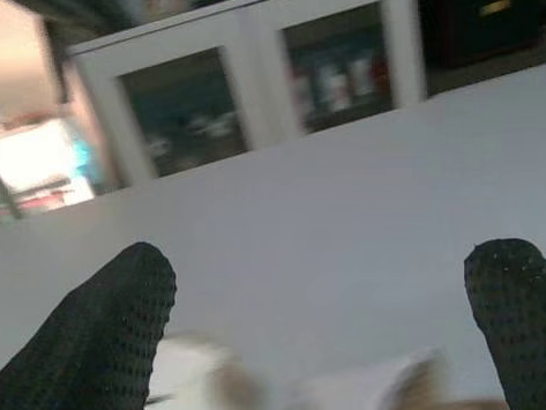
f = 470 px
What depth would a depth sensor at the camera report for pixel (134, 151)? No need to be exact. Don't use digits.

Ninety-nine centimetres

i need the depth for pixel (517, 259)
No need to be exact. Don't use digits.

Eight centimetres

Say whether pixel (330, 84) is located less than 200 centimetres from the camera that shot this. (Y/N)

Y

